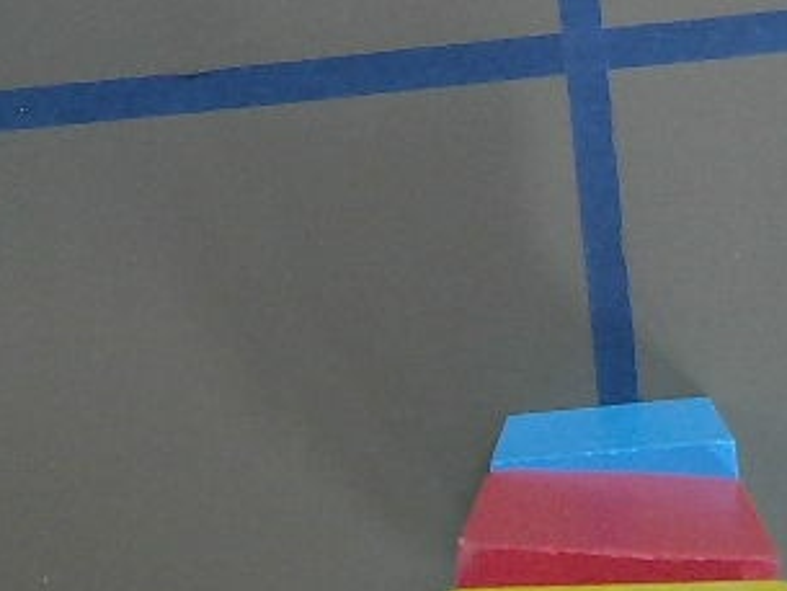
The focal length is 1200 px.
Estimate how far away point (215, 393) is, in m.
0.287
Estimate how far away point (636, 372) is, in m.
0.283
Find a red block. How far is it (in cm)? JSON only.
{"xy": [558, 527], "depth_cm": 19.7}
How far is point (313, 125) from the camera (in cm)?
28.7
